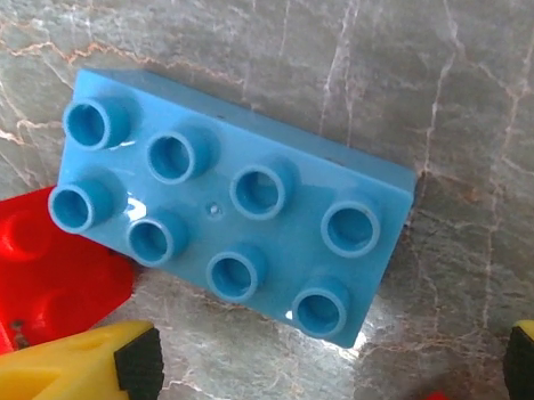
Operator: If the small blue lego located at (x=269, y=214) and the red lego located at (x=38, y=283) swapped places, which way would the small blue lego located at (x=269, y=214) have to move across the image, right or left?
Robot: Left
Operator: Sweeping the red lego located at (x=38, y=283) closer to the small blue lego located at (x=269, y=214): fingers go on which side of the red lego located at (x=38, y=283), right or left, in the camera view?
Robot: Left
